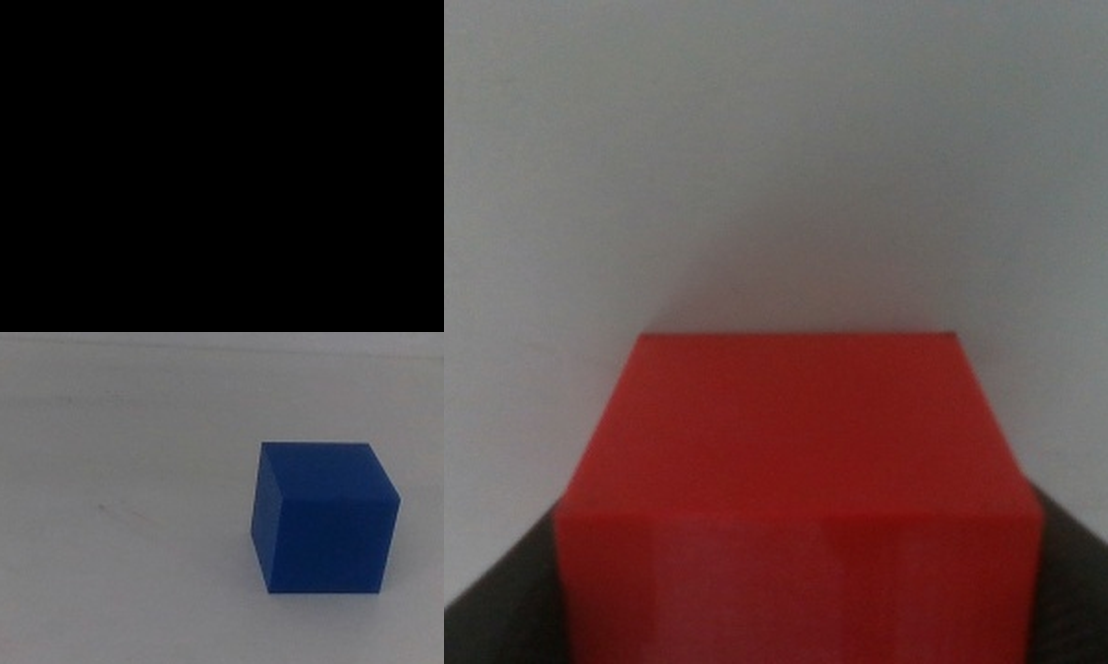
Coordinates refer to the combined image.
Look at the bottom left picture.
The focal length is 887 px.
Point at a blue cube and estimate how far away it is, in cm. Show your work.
Position in the image: (322, 517)
Endpoints: (326, 442), (326, 592)
Apparent span = 592 - 442 = 150 px
Real span ~ 6.9 cm
Distance = focal length * real span / apparent span = 887 * 6.9 / 150 = 40.8 cm
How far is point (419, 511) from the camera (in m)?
0.48
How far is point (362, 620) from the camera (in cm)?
39.9
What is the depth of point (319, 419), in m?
0.57
